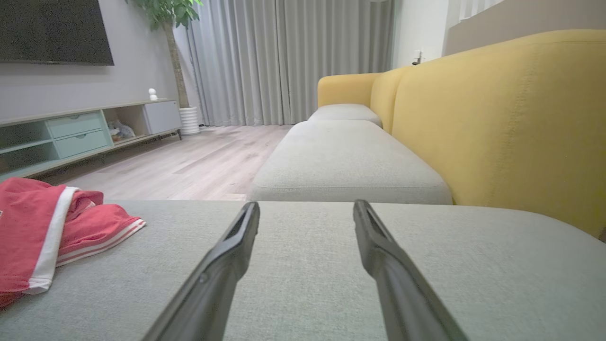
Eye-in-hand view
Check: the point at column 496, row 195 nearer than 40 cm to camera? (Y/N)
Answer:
N
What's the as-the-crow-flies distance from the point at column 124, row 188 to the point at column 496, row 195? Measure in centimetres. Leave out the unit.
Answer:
194.3
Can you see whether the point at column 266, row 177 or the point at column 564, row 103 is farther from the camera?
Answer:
point at column 266, row 177
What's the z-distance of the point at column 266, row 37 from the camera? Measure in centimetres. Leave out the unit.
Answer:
323.7
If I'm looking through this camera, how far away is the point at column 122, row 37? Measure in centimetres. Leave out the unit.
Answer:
240.4
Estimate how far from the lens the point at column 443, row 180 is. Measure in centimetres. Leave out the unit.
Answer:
63.5
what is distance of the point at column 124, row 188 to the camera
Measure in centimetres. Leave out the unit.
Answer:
155.2
